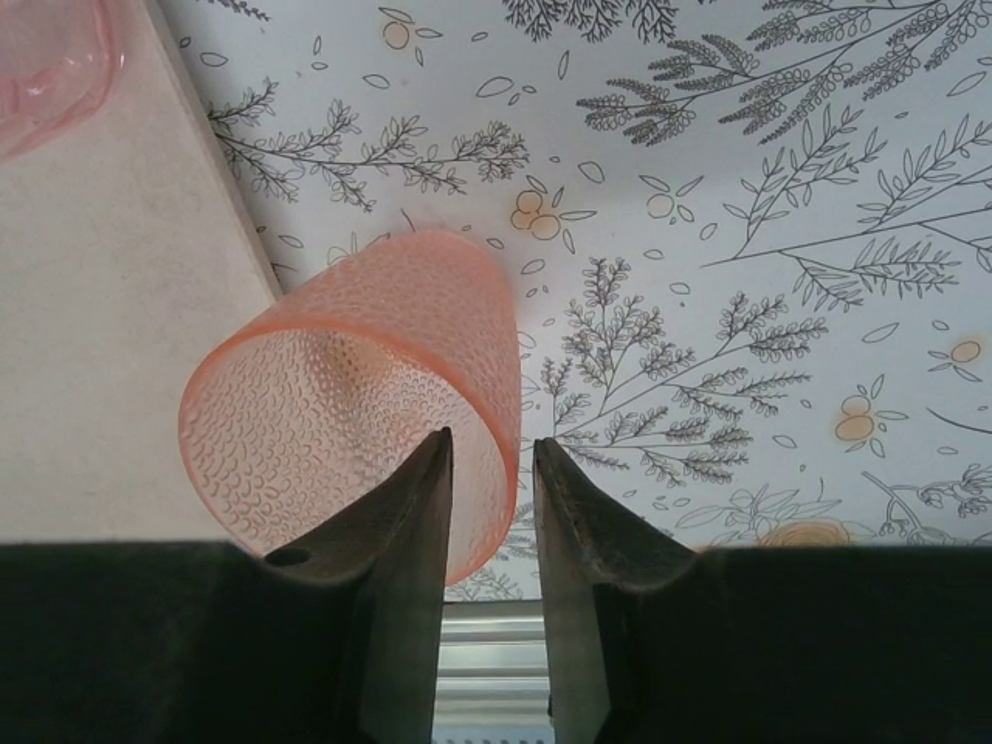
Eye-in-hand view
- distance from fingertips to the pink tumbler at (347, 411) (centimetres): 7.1
